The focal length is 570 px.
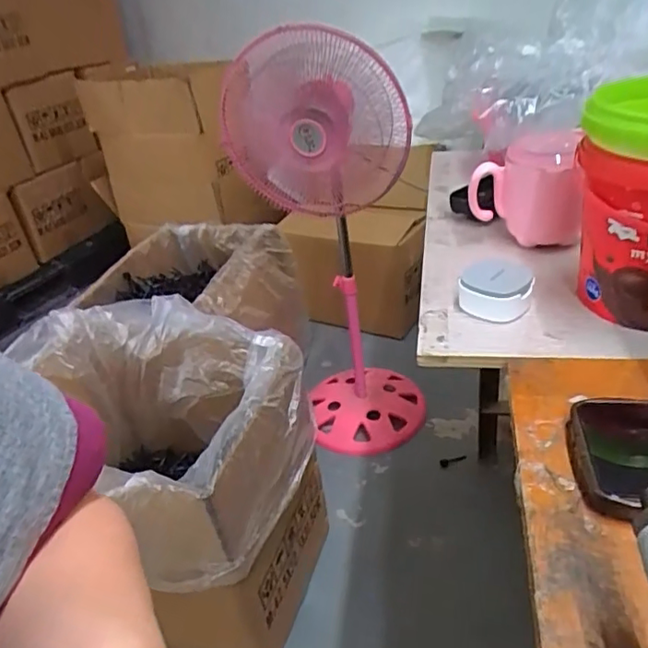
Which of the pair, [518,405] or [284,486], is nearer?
[518,405]

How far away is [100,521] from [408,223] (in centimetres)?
137.7

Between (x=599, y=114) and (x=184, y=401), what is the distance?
30.13 inches

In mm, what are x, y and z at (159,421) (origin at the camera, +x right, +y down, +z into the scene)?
(-300, 178, 1050)

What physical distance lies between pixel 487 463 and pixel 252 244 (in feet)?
2.338

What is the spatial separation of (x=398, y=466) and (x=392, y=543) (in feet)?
0.631

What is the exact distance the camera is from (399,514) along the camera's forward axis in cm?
116.8

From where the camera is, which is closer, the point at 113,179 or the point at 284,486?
the point at 284,486

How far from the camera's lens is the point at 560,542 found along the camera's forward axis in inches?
11.05

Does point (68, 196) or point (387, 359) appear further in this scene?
point (68, 196)

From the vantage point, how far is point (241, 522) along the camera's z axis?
77.8cm

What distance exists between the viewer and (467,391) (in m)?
1.570

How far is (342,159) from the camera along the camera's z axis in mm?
1015

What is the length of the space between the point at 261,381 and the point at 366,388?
646mm

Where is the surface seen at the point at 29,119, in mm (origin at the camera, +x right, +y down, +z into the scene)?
(-1115, -774, 2194)

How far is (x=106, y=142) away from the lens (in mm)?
1875

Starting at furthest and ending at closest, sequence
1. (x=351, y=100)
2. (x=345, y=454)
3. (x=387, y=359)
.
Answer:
(x=387, y=359) > (x=345, y=454) > (x=351, y=100)

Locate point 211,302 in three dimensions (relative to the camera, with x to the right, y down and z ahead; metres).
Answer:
(-0.218, -0.041, 1.115)

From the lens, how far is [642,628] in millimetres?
241

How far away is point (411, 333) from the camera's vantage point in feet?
5.383

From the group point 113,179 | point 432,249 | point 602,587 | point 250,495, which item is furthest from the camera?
point 113,179

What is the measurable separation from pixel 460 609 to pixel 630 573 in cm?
86.2

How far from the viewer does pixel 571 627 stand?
24.5cm
